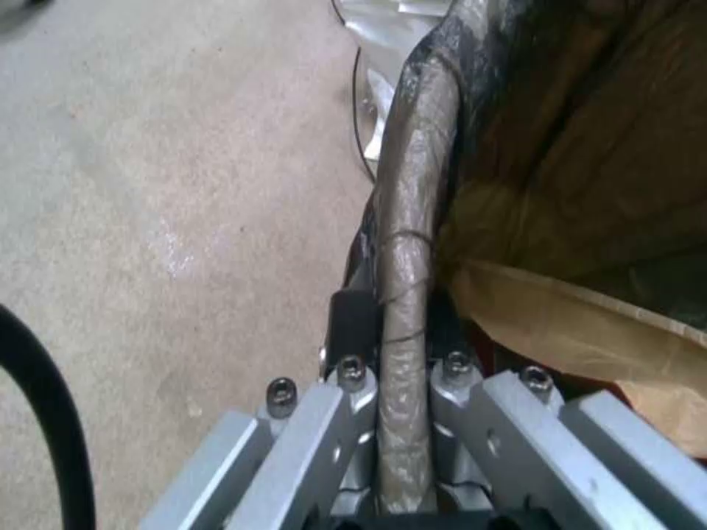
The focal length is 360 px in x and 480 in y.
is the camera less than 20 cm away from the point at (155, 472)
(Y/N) N
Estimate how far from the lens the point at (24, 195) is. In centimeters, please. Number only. 66.9
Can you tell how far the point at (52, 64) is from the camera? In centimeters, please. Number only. 86.5
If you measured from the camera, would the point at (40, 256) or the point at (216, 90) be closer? point at (40, 256)
